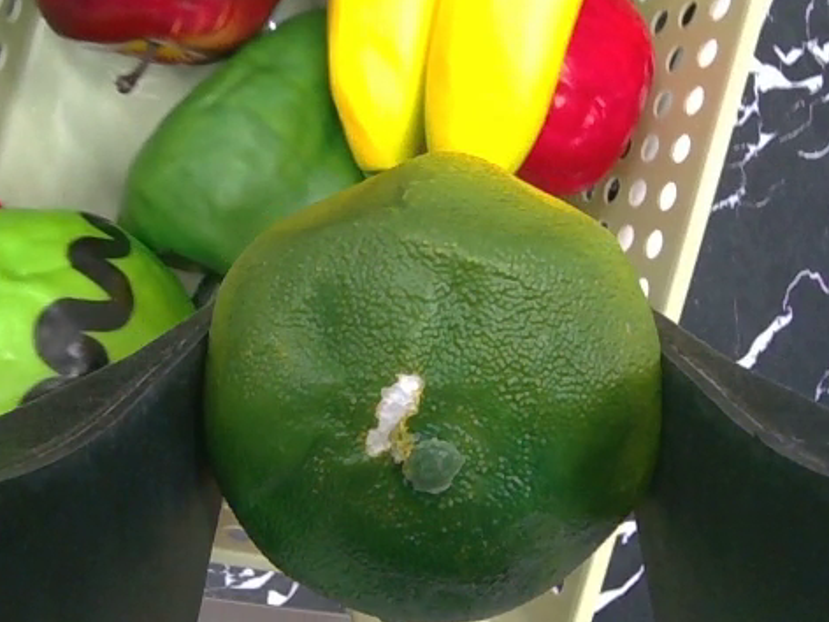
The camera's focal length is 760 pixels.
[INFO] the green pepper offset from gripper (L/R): Left: 42 mm
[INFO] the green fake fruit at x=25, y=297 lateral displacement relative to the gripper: Left: 79 mm
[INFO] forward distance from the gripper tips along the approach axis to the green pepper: 55 mm
